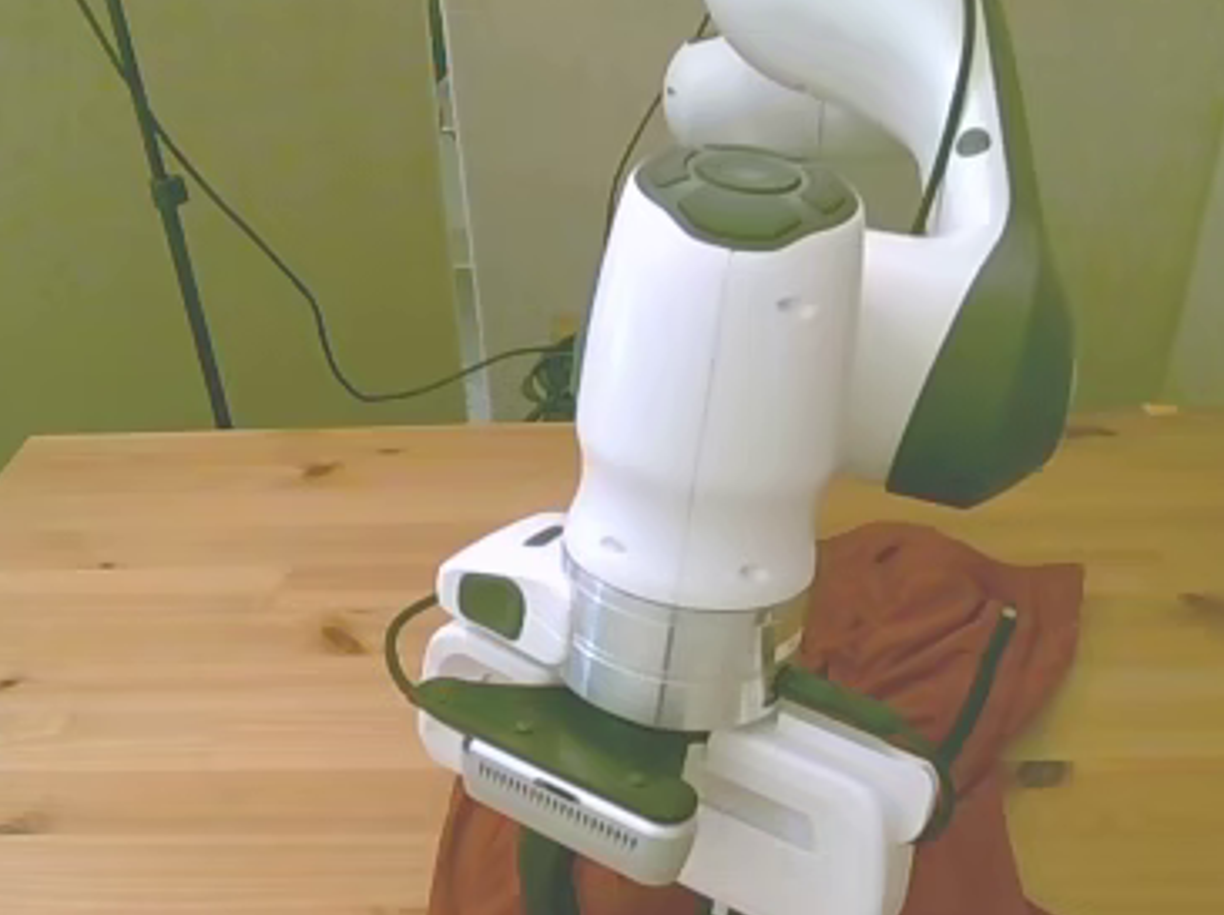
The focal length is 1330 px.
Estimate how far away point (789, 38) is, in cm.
59.8
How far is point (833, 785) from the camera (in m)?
0.436
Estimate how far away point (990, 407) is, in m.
0.462
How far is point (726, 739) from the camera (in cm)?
45.4
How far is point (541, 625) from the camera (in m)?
0.459
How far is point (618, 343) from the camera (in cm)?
40.3
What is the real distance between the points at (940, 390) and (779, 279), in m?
0.109
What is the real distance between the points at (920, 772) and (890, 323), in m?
0.155
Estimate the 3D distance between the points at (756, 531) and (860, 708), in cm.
7.3
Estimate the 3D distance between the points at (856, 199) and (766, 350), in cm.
5.9
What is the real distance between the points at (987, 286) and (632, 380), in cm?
15.0
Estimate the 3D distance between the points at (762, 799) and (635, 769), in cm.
5.0
